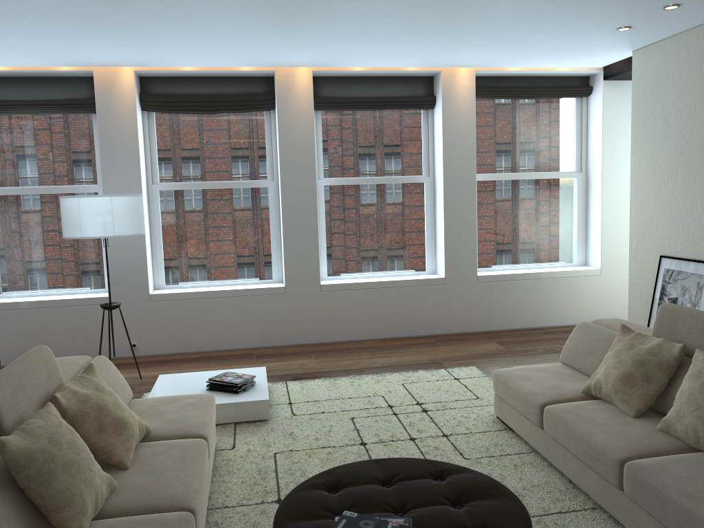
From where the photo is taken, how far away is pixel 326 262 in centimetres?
714

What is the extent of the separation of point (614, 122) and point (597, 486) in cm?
531

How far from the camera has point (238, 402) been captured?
4.43 meters

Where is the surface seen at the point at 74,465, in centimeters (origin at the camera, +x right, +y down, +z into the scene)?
(-108, 79, 238)

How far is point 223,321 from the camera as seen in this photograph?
21.9 ft

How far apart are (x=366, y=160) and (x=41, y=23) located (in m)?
3.64

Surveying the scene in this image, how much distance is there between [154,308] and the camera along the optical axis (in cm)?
654

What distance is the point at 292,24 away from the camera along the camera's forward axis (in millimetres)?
4775

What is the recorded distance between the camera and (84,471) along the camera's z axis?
7.92ft

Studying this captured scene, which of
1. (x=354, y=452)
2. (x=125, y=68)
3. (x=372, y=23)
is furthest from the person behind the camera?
(x=125, y=68)

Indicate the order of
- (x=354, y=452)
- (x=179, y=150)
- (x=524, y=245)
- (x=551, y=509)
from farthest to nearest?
(x=524, y=245)
(x=179, y=150)
(x=354, y=452)
(x=551, y=509)

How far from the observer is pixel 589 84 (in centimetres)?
741

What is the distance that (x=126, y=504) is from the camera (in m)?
2.56

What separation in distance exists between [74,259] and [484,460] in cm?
501

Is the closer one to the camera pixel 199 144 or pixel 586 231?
pixel 199 144

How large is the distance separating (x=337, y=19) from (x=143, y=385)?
3.58 metres

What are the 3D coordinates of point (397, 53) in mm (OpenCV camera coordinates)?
(435, -2031, 5895)

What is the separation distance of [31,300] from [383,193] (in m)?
3.99

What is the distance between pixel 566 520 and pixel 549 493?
0.28 meters

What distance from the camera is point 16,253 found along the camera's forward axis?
657cm

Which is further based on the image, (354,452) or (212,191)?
(212,191)

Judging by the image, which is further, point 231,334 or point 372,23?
point 231,334

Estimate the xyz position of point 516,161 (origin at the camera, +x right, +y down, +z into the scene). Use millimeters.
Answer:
(2010, -1246, 7442)
